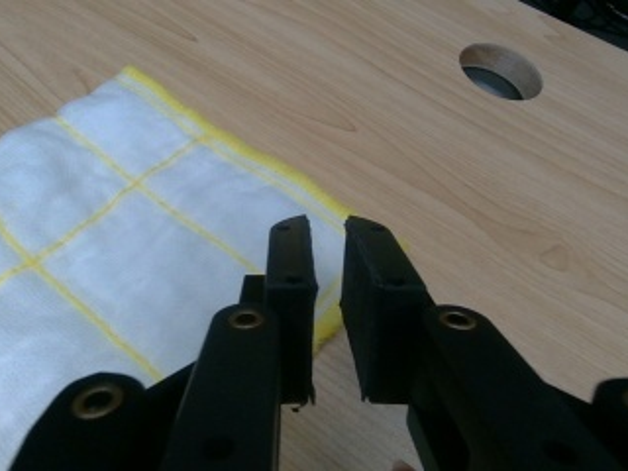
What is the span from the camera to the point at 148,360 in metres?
0.135

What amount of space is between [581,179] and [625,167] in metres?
0.031

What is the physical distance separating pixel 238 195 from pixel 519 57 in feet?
0.672

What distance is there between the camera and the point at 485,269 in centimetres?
18.0

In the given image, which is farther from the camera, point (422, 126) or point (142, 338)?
point (422, 126)

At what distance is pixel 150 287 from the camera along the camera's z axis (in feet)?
0.485

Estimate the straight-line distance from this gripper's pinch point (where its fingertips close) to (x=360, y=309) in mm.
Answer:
27

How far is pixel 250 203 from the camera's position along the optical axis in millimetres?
174

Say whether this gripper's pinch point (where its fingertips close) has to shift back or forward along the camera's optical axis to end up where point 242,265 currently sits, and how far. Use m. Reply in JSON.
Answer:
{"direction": "forward", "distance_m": 0.046}

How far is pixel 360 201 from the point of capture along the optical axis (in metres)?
0.186

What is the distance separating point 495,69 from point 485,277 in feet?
0.525

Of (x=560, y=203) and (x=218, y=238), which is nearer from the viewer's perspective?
(x=218, y=238)

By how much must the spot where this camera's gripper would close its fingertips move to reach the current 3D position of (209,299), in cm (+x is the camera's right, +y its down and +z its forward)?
(-3.8, 1.6, 3.7)

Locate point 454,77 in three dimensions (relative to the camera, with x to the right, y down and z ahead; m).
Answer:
(0.078, -0.089, 0.245)

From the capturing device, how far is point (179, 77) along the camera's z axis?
0.205 m

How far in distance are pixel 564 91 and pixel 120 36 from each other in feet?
0.818

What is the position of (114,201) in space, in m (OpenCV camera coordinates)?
(-0.078, -0.013, 0.161)

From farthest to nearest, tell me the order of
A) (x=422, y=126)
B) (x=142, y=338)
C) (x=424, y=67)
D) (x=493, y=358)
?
(x=424, y=67) → (x=422, y=126) → (x=142, y=338) → (x=493, y=358)

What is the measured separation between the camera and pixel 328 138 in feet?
0.663

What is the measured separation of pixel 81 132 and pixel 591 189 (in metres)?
0.237

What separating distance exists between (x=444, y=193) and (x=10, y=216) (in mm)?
174

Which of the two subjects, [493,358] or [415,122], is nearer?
[493,358]

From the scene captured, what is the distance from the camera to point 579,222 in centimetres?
20.4

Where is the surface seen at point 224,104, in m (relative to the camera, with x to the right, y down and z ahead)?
(-0.043, -0.062, 0.201)

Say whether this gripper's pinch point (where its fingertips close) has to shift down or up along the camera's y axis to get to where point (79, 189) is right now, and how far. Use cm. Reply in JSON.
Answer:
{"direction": "up", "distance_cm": 2.4}

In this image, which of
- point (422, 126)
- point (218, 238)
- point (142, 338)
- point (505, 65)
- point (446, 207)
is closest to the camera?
point (142, 338)

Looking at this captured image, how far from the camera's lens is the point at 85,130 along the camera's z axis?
0.560 feet
